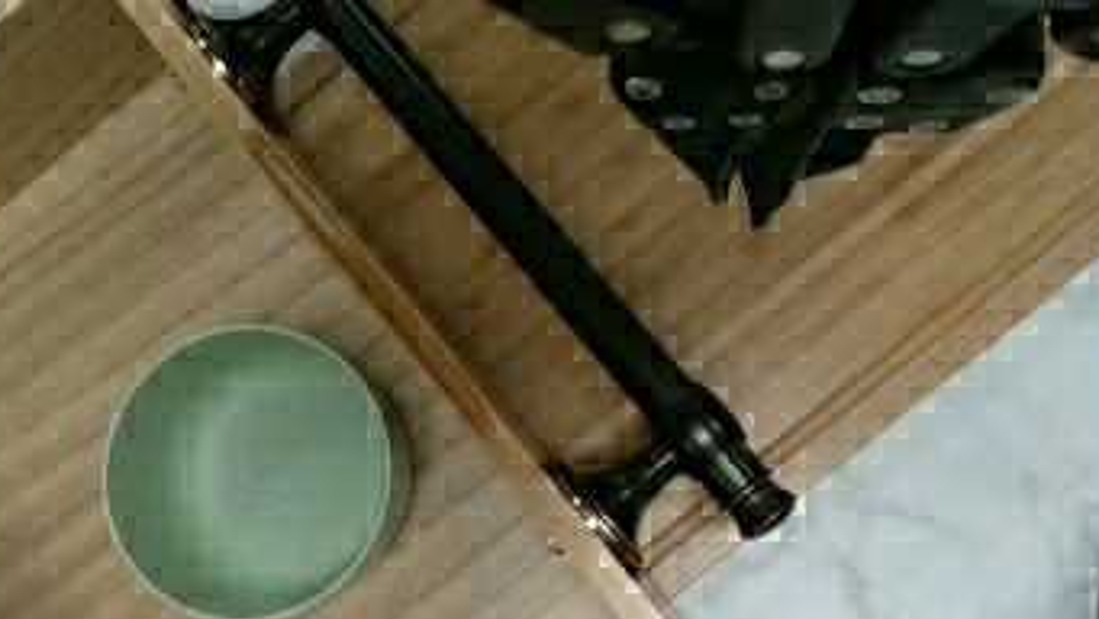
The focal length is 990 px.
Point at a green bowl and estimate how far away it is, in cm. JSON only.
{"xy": [252, 472], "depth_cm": 42.2}
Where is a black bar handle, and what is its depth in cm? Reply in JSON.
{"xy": [530, 256], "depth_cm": 36.9}
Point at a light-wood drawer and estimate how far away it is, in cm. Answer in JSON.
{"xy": [46, 243], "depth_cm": 44.9}
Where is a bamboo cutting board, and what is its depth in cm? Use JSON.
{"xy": [884, 291], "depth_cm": 42.7}
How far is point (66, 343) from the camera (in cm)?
44.2
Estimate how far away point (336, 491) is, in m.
0.419
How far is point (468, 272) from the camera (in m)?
0.438
